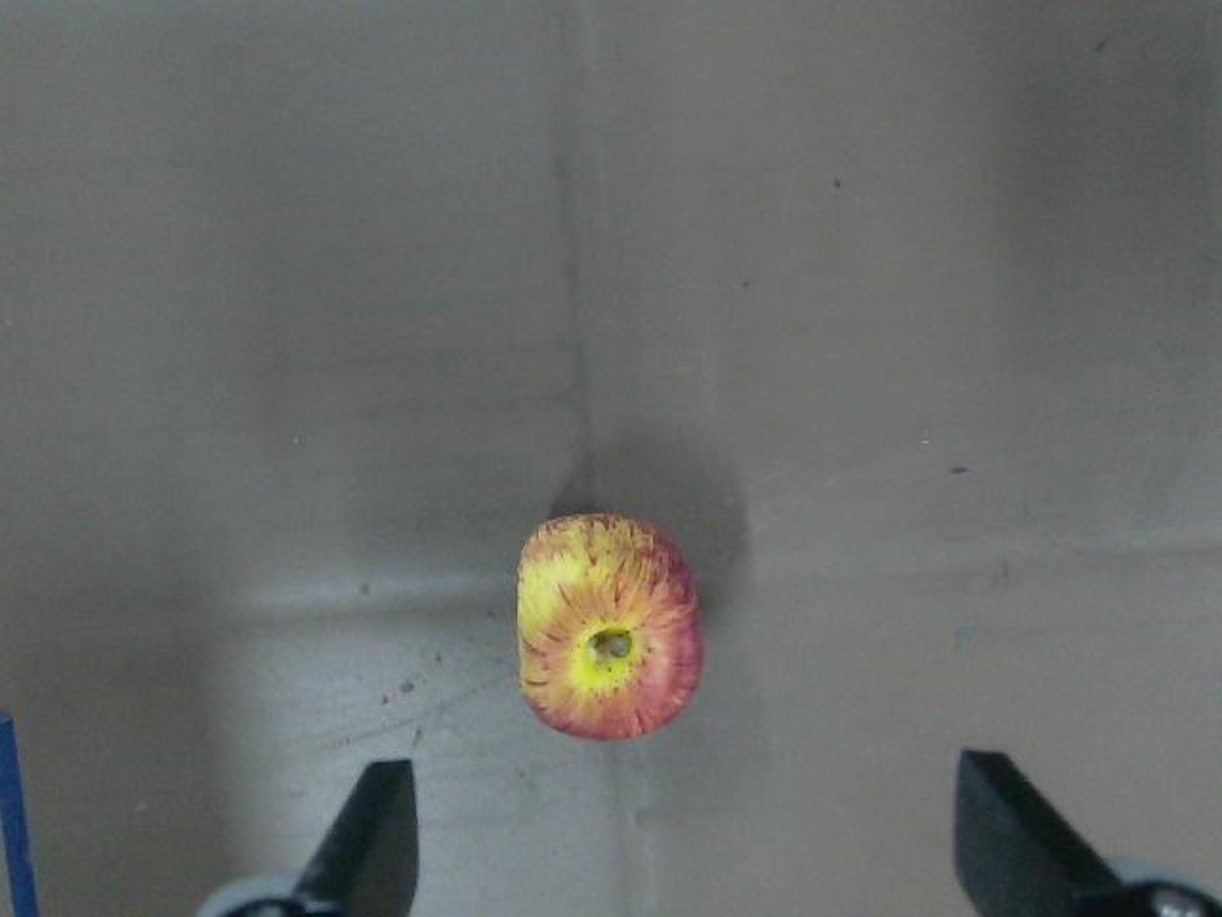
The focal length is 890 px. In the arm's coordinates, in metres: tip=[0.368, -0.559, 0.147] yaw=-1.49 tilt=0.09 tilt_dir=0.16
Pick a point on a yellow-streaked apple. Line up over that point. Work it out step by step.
Yellow-streaked apple: at (608, 612)
Where the gripper would land: (661, 654)
Offset right in the image ≈ -0.015 m
Offset up in the image ≈ 0.012 m
Image right, in the arm's axes = (cos(yaw), sin(yaw)) = (cos(-1.49), sin(-1.49)) = (0.081, -0.997)
Image up, in the arm's axes = (-sin(yaw), cos(yaw)) = (0.997, 0.081)
Move = offset right × image right + offset up × image up = -0.015 × (0.081, -0.997) + 0.012 × (0.997, 0.081) = (0.011, 0.016) m
New position = tip + move = (0.368, -0.559) + (0.011, 0.016) = (0.379, -0.543) m
Length of the move = √(0.011² + 0.016²) = 0.019 m
Lined up to begin with (within 0.02 m)? 0.019 < 0.02, so yes
